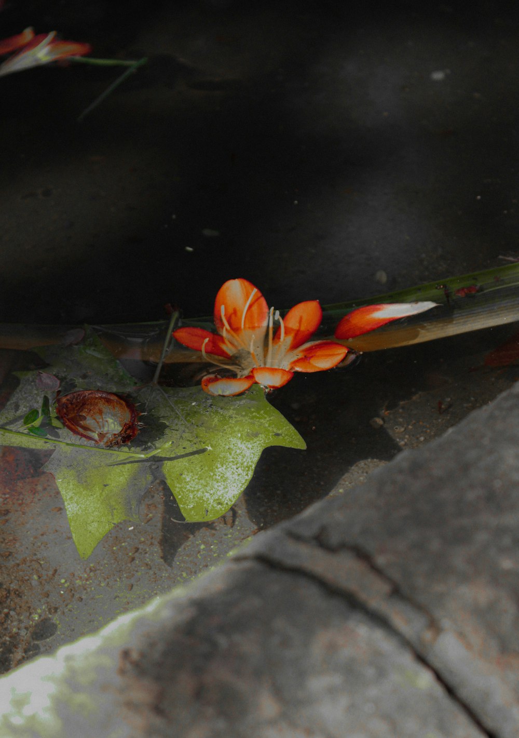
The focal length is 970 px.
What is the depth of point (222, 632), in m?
0.218
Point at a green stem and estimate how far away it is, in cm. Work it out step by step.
Pixel: (107, 61)
Opposite edges: (69, 59), (147, 61)
Size in pixels = √((147 - 69)² + (61 - 59)²) = 78 px
Real size ≈ 3.9 cm
Depth = focal length × real size / size in pixels = 970 × 3.9 / 78 = 48.5 cm
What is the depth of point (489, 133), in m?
0.426
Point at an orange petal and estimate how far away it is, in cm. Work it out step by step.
Pixel: (377, 317)
Opposite edges: (336, 329), (436, 303)
Size in pixels = √((436 - 336)² + (329 - 303)²) = 103 px
Real size ≈ 3.7 cm
Depth = focal length × real size / size in pixels = 970 × 3.7 / 103 = 34.8 cm
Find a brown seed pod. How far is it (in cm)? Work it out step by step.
Pixel: (98, 416)
Opposite edges: (56, 403), (138, 428)
Size in pixels = √((138 - 56)² + (428 - 403)²) = 86 px
Real size ≈ 2.8 cm
Depth = focal length × real size / size in pixels = 970 × 2.8 / 86 = 31.6 cm
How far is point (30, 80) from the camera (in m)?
0.479
